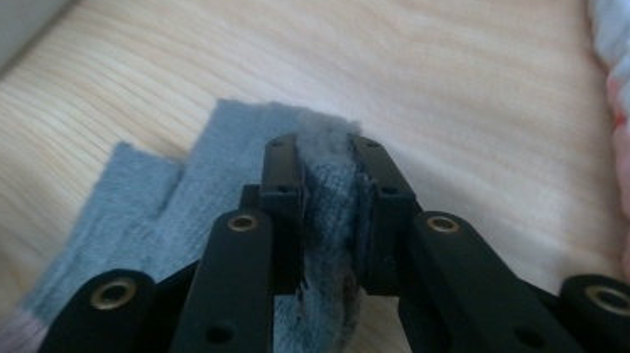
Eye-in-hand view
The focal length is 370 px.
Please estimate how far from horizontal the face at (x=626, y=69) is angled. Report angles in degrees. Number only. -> 82
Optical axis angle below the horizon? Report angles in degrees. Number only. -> 69
